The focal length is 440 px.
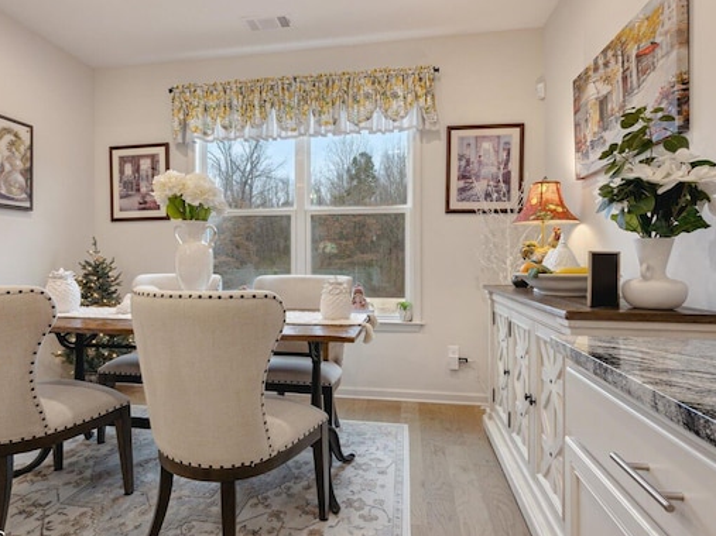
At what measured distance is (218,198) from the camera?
2053 mm

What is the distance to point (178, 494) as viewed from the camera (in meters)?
2.04

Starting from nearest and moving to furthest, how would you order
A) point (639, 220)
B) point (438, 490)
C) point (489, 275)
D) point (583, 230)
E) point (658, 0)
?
1. point (639, 220)
2. point (658, 0)
3. point (438, 490)
4. point (583, 230)
5. point (489, 275)

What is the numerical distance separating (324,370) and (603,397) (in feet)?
5.35

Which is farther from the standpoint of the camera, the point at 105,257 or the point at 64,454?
the point at 105,257

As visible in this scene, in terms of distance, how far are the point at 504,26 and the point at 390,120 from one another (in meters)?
1.06

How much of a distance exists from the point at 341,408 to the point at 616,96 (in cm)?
255

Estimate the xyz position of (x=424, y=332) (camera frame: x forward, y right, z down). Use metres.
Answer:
(3.50, 0.51, 0.50)

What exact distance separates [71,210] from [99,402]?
7.95ft

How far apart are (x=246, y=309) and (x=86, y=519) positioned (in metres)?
1.32

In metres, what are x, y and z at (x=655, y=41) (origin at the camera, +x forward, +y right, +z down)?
(1.80, 1.16, -0.89)

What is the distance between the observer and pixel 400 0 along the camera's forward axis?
2.94 meters

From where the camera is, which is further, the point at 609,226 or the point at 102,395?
the point at 609,226

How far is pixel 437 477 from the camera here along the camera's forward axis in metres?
2.27

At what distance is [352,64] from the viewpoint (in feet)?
11.6

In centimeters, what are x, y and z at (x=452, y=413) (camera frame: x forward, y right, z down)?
(322, 67, 104)

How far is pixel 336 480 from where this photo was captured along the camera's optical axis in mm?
2200

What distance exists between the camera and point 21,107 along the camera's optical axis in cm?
310

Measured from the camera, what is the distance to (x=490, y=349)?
2.81 m

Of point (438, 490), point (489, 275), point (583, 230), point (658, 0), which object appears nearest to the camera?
point (658, 0)

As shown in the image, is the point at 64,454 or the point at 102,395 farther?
the point at 64,454

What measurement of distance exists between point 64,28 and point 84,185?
4.01 ft

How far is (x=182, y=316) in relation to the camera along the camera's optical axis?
1.33 m
